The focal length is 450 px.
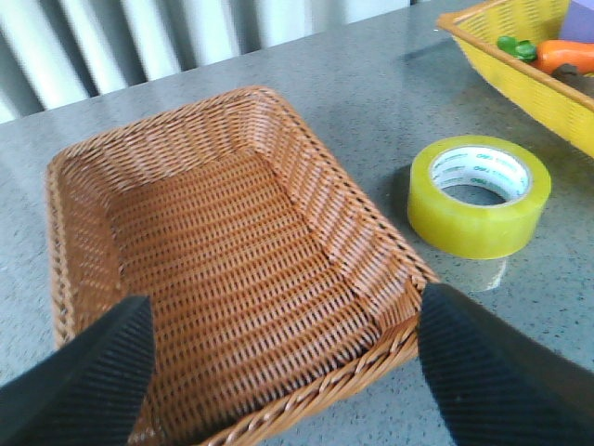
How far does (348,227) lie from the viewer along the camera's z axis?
14.48 inches

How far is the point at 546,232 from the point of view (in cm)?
39.7

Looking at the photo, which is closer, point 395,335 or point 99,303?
point 395,335

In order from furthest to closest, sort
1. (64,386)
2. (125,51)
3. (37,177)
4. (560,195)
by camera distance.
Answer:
(125,51)
(37,177)
(560,195)
(64,386)

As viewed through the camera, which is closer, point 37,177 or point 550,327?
point 550,327

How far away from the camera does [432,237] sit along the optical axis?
1.303 ft

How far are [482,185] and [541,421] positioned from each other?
40.8 cm

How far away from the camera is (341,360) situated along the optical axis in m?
0.320

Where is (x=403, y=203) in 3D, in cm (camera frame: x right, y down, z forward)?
(10.3, 0.2, 44.1)

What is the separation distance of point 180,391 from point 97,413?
0.262 m

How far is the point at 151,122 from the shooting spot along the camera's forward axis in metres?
0.466

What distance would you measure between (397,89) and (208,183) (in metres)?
0.276

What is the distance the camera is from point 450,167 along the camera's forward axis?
1.419 ft

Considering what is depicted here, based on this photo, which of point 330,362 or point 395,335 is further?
point 330,362

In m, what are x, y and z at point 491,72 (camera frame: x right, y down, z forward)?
(0.218, -0.146, 0.515)

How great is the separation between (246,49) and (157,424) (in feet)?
1.776

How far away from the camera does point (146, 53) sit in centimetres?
64.4

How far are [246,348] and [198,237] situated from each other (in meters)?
0.125

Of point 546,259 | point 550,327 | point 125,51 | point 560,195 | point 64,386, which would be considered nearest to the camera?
point 64,386

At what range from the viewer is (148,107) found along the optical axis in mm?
614

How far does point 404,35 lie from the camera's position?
0.679 m

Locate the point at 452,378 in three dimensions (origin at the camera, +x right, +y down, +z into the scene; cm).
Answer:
(3.1, 3.5, 9.2)

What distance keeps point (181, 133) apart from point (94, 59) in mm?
244
